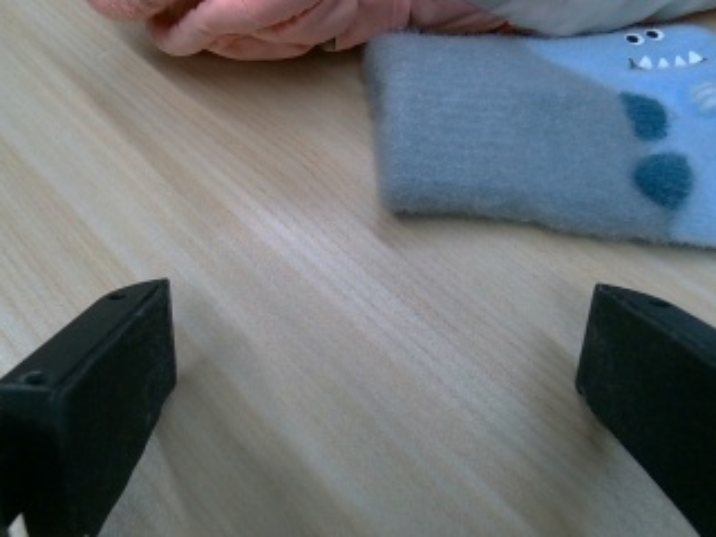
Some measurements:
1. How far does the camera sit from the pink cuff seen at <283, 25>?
108 millimeters.
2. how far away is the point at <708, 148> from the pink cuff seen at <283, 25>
103 millimeters.
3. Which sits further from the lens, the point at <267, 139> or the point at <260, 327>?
The point at <267, 139>.
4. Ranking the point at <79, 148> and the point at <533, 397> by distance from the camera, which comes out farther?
The point at <79, 148>.
